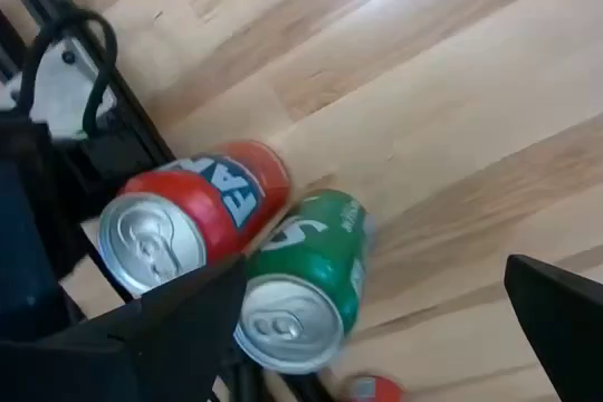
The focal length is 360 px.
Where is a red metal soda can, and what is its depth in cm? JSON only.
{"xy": [189, 216], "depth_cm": 16.2}
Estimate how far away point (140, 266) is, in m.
0.172
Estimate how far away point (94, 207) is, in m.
0.221
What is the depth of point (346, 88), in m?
0.246
